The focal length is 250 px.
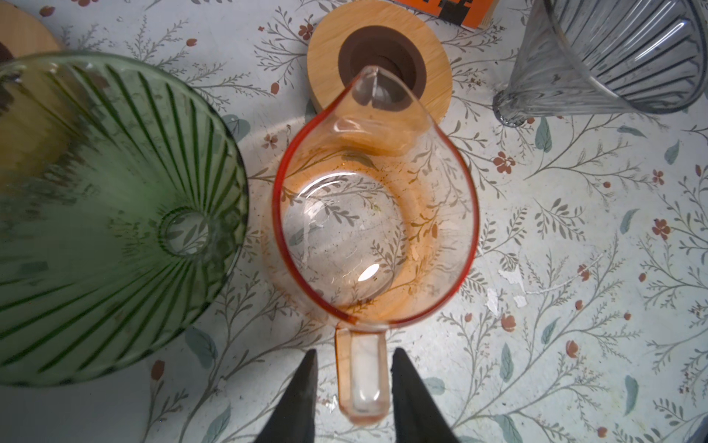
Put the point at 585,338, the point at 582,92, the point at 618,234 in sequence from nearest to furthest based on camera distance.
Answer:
the point at 582,92, the point at 585,338, the point at 618,234

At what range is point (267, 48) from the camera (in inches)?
7.11

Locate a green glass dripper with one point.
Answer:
(114, 214)

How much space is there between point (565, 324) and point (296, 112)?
0.824ft

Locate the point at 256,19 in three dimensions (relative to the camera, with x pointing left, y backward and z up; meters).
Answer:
(0.071, -0.182, 0.139)

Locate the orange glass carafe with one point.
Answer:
(375, 237)

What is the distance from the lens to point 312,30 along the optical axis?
0.625 feet

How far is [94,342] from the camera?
7.9 centimetres

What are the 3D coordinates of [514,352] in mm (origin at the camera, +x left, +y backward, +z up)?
(-116, -180, -89)

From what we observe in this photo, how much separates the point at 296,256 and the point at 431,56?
16.1cm

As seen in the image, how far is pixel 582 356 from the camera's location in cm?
19.0

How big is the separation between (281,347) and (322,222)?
0.077m

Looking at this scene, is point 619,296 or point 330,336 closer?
point 330,336

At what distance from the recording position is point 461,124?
202 mm

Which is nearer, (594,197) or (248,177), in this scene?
(248,177)

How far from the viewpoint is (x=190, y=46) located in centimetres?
17.0

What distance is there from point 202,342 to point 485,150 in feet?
0.774

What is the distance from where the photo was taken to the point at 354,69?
6.62 inches

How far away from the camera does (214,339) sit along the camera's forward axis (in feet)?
0.479
